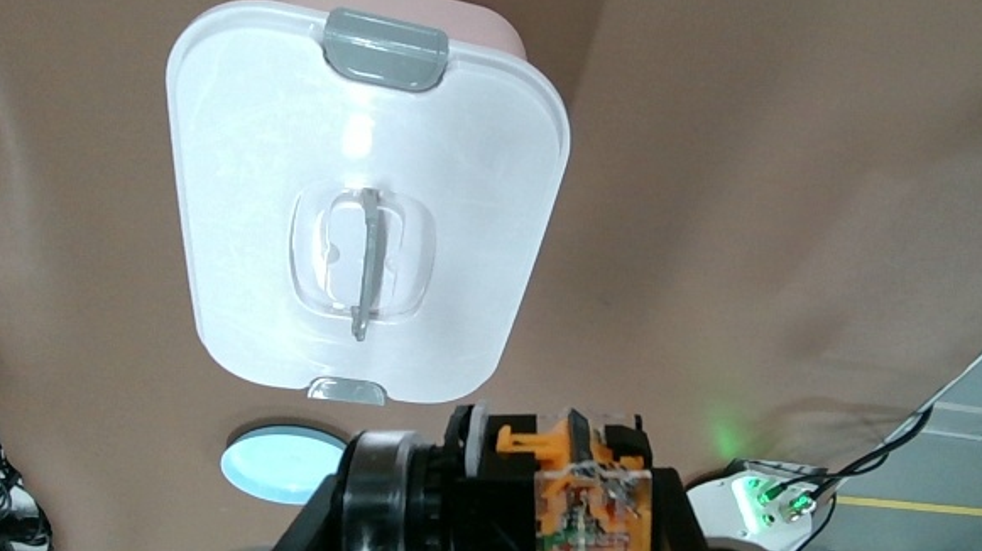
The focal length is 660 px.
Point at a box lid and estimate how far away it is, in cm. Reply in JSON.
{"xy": [372, 163], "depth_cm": 40.2}
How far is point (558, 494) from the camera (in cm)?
13.0
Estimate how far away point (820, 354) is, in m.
0.806
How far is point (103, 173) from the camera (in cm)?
57.8
